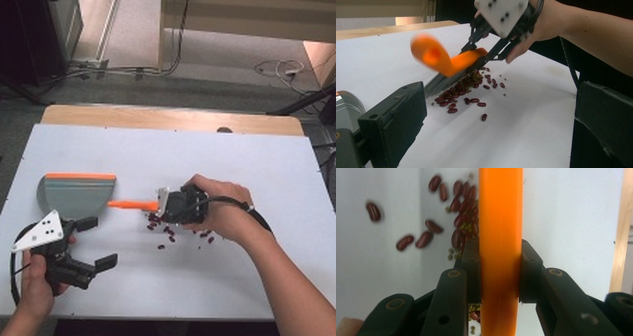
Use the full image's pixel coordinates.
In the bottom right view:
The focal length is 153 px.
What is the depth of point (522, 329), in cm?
19.9
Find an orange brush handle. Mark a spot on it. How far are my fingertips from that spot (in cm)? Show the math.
Where the fingertips would meet: at (496, 260), depth ≈ 11.2 cm
Orange brush handle: at (500, 220), depth ≈ 6.3 cm
Forward = object depth − fingertip depth = 6.3 − 11.2 = -4.9 cm
Right of the fingertips ≈ -0.2 cm
Down from the fingertips ≈ -1.9 cm
Total distance = √(forward² + right² + down²) = √((-4.9)² + (-0.2)² + (-1.9)²) = 5.3 cm
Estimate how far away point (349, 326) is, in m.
0.113
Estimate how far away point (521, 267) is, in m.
0.065
